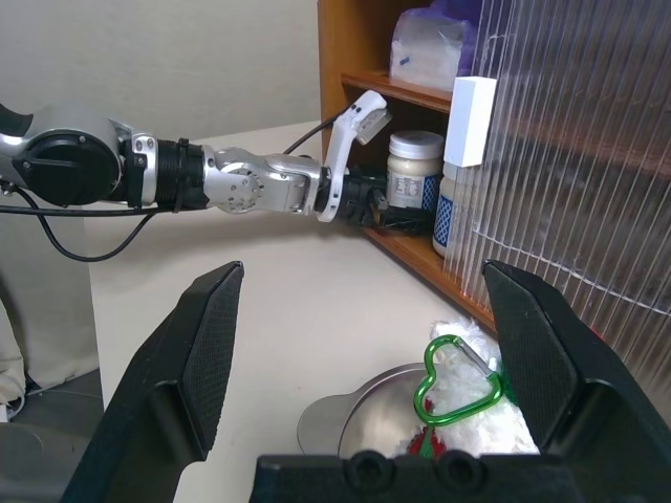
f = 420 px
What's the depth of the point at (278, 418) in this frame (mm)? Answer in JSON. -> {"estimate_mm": 276}
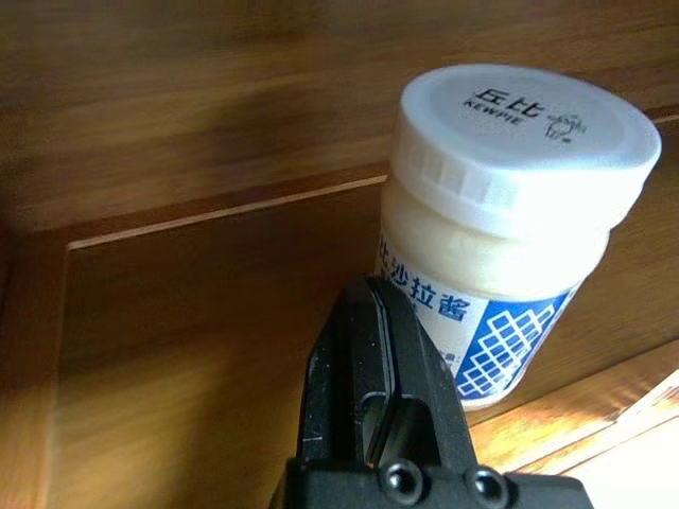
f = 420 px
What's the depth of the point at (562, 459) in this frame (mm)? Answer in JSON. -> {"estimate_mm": 126}
